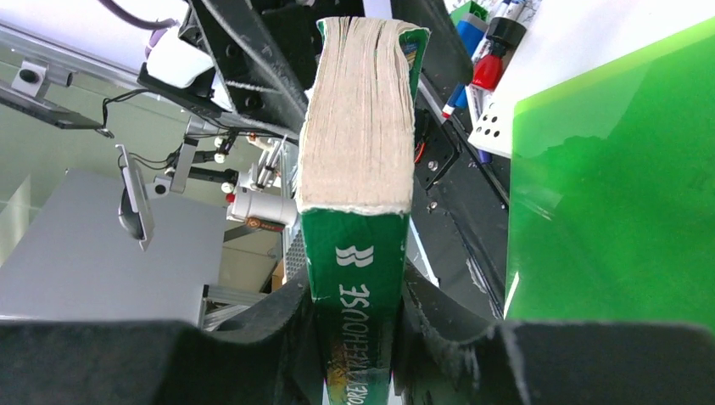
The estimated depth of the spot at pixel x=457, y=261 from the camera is 0.41 metres.
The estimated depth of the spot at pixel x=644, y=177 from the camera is 0.26 metres.
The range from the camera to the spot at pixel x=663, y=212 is 0.24 metres.
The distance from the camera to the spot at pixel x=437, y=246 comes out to 0.45 metres.
